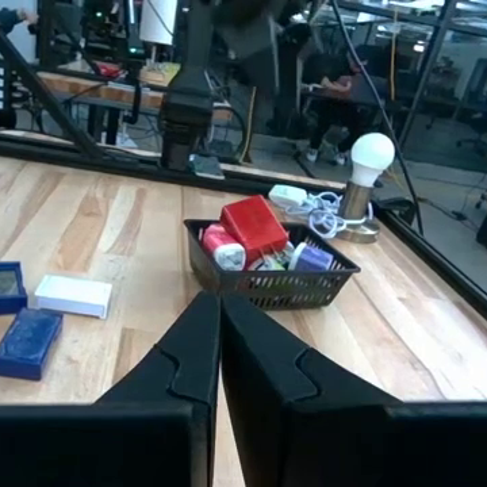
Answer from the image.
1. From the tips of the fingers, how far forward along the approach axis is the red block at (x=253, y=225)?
Roughly 12.1 inches.
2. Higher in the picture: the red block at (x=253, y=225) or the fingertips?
In the picture, the red block at (x=253, y=225) appears higher than the fingertips.
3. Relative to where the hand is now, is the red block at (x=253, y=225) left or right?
Right, judging by the image.
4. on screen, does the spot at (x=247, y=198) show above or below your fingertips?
The spot at (x=247, y=198) appears above the fingertips in the shot.
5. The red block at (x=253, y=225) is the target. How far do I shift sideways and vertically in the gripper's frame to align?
The gripper should go 2.1 inches to the right and 3.0 inches down.
